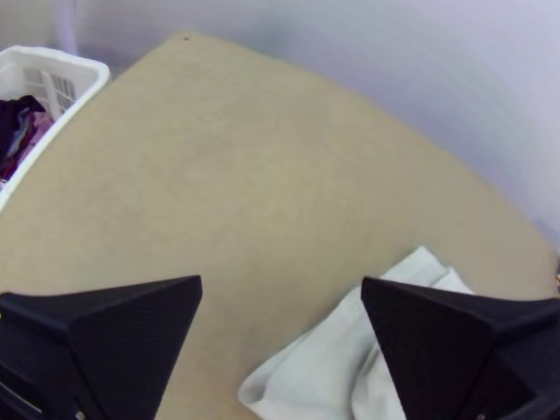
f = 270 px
Q: If I'm looking through this camera, how far away is the spot at (x=471, y=353)?
A: Maybe 4.4 centimetres.
Q: Depth order question: does the spot at (x=129, y=150) come after the spot at (x=325, y=118) going away from the camera? Reply YES or NO.
A: NO
Q: Checking: how far is the spot at (x=60, y=252) from my camera right now?
A: It's about 17.8 centimetres away.
Q: Which of these two is further from the camera: the spot at (x=470, y=62), the spot at (x=83, y=330)?
A: The spot at (x=470, y=62).
Q: Check: the spot at (x=275, y=84) nearer than 20 centimetres to camera? Reply YES or NO.
A: NO
Q: Say how far the spot at (x=325, y=118) is from the spot at (x=275, y=84).
A: It's about 8.3 centimetres.
